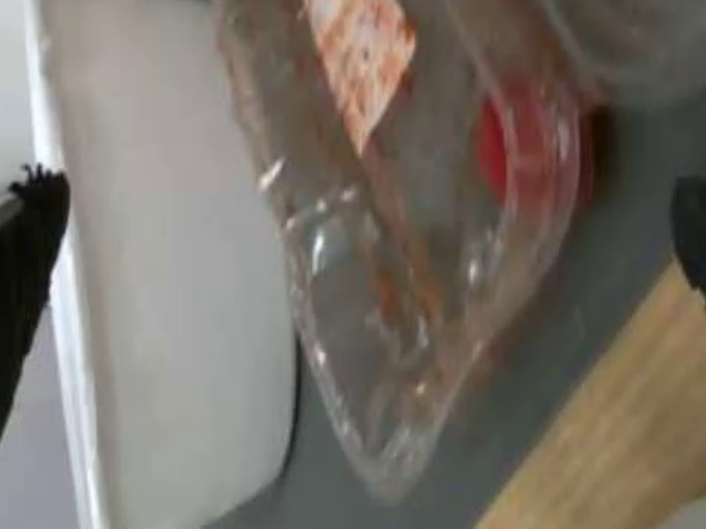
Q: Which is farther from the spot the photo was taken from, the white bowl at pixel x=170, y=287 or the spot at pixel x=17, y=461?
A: That's the spot at pixel x=17, y=461.
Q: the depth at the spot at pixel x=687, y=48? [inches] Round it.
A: About 5 inches from the camera.
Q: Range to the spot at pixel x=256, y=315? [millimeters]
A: Depth: 296 millimeters.
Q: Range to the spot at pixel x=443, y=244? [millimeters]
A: It's about 198 millimeters away.
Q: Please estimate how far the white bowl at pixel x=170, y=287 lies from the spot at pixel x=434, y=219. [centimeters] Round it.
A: It comes to 12 centimeters.
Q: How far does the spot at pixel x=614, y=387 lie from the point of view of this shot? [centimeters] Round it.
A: Looks like 16 centimeters.
